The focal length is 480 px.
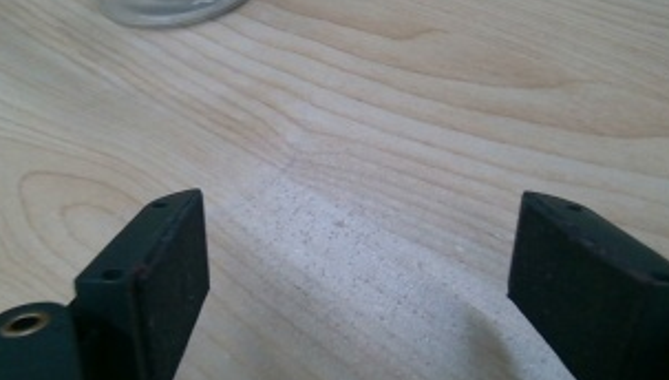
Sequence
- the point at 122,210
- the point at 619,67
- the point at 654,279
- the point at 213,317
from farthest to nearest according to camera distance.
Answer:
the point at 619,67 → the point at 122,210 → the point at 213,317 → the point at 654,279

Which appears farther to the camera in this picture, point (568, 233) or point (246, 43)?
point (246, 43)

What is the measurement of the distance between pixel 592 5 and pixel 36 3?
0.226 metres

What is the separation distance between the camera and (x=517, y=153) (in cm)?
14.3

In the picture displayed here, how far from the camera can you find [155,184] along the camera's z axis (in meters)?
0.142

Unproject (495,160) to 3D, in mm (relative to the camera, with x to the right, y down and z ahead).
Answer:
(47, -9, 141)

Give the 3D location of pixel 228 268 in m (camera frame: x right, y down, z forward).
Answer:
(-0.028, 0.021, 0.124)

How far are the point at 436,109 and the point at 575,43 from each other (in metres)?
0.060

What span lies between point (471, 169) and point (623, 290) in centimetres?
7.6

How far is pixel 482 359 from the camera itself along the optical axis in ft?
0.353

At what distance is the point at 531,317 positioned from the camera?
98mm

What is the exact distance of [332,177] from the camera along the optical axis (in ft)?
0.461

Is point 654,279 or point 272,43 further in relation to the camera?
point 272,43

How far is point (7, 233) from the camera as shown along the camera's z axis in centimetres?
13.4

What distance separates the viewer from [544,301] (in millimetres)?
85

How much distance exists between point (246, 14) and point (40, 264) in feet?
0.389

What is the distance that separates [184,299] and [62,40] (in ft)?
0.503

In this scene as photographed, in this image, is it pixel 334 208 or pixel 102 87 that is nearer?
pixel 334 208

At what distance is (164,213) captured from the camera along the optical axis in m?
0.085

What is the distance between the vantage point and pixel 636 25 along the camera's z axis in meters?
0.175

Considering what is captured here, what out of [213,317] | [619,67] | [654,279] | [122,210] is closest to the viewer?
[654,279]

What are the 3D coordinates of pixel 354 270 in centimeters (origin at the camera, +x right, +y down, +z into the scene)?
(0.5, 2.1, 12.2)

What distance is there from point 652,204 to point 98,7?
0.688ft
